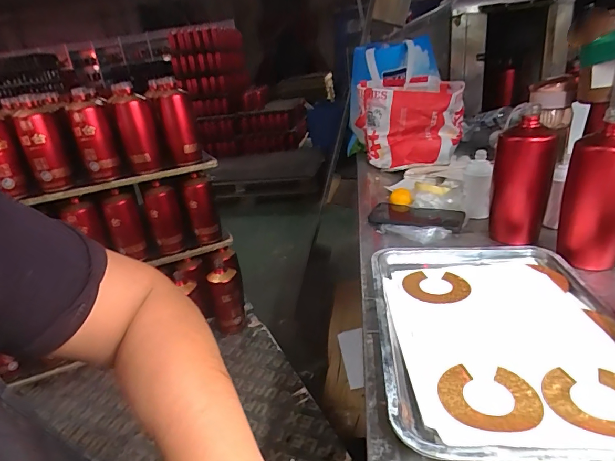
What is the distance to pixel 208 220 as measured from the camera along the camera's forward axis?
1.12 m

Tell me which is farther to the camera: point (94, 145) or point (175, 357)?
point (94, 145)

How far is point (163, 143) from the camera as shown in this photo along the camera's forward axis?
104.3 centimetres

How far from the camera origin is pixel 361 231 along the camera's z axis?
0.74 meters

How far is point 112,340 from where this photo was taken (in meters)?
0.29

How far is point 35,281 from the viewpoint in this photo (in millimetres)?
242

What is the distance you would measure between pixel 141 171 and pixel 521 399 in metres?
0.95

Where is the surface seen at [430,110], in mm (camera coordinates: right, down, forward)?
(308, -298, 1008)

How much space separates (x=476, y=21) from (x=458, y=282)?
152.6 centimetres

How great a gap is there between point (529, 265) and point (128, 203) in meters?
0.91

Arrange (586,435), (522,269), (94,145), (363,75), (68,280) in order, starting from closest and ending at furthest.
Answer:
(68,280)
(586,435)
(522,269)
(94,145)
(363,75)

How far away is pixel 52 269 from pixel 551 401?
40.0 cm

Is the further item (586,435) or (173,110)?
(173,110)

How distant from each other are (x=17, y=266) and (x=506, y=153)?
2.077ft

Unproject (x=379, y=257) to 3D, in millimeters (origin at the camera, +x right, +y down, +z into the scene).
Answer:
(106, 40, 588)

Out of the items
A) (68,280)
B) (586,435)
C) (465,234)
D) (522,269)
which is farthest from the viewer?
(465,234)

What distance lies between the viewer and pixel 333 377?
1219 mm

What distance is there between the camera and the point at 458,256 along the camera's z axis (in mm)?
587

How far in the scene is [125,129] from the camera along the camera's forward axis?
0.99 meters

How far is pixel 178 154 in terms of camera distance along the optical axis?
41.21 inches

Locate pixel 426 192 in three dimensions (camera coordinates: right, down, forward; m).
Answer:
(0.230, -0.074, 0.779)

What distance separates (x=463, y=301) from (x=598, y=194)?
0.24 metres

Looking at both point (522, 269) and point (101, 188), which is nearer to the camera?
point (522, 269)
